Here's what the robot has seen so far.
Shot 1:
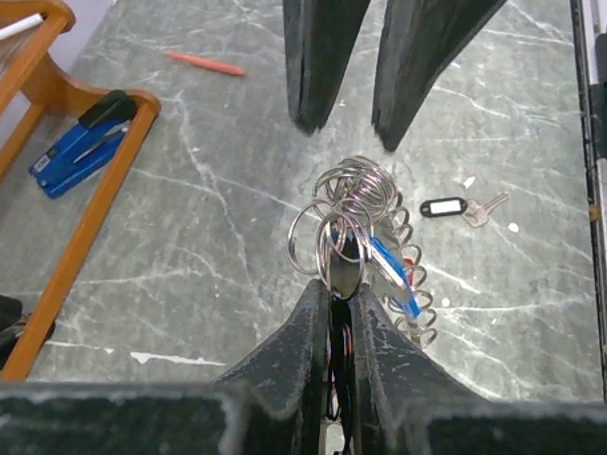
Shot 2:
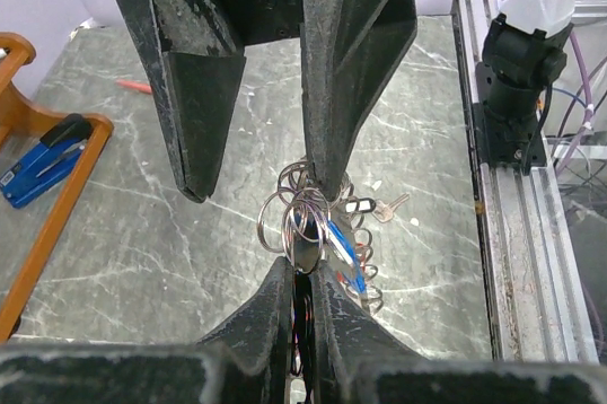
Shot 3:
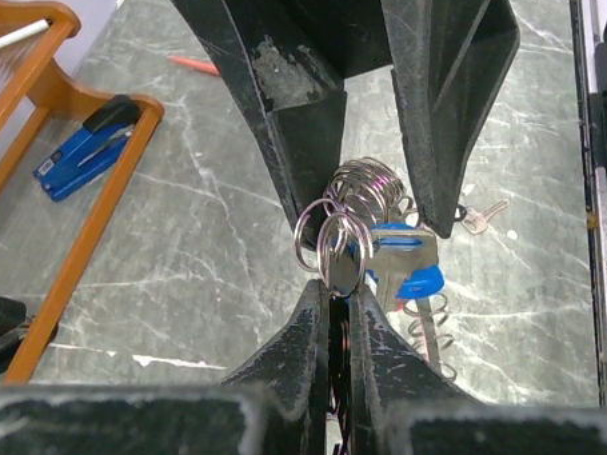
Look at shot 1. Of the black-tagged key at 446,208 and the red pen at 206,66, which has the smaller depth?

the black-tagged key

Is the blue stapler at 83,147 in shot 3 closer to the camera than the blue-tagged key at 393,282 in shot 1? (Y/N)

N

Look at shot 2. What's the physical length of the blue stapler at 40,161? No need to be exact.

15 cm

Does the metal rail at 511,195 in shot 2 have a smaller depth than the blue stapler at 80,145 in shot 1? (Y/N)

Y

